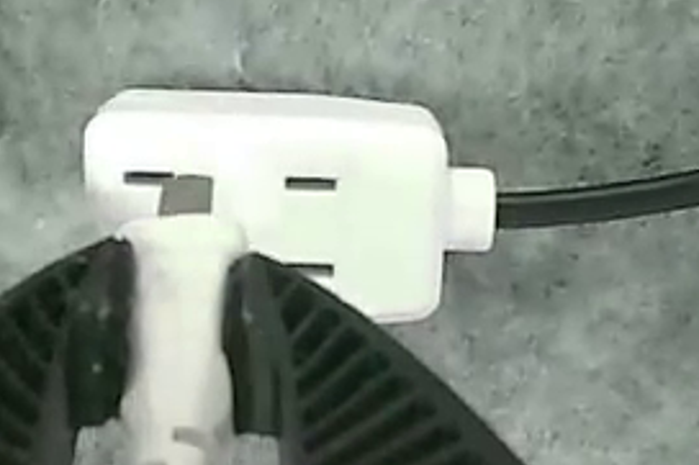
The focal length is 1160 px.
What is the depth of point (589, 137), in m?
0.179
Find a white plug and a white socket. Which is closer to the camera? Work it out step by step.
White plug: at (168, 381), depth ≈ 12.7 cm
White socket: at (278, 188), depth ≈ 16.1 cm
Compare the depths: 12.7 < 16.1
Closer to the camera: white plug
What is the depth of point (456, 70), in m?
0.177
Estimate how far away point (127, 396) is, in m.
0.126
